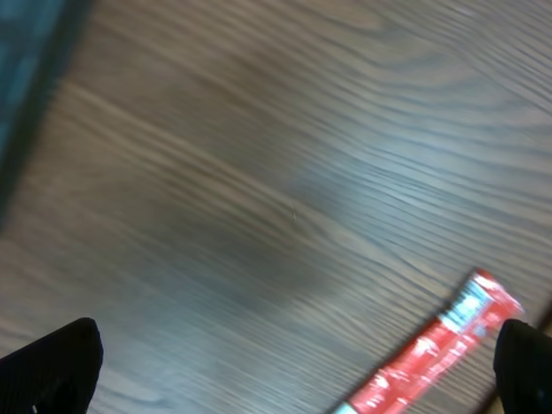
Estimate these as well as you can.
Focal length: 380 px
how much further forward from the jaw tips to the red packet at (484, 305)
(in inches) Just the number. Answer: 4.5
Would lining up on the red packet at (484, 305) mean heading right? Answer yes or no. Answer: yes
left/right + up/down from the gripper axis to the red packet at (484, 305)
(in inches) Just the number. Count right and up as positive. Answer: (4.8, -3.4)
